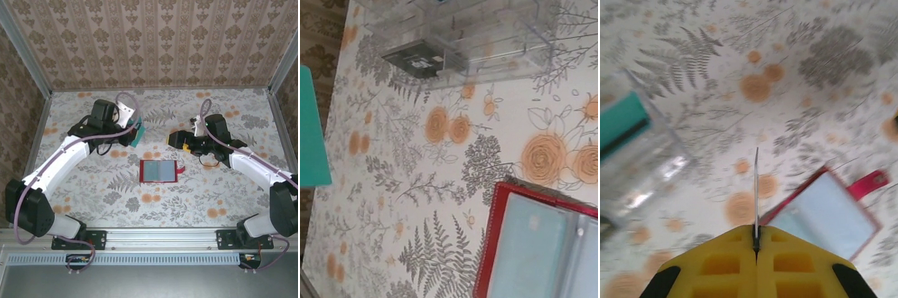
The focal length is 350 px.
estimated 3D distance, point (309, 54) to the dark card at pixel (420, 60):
425 mm
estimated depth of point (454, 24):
383 mm
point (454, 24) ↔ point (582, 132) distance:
202 mm
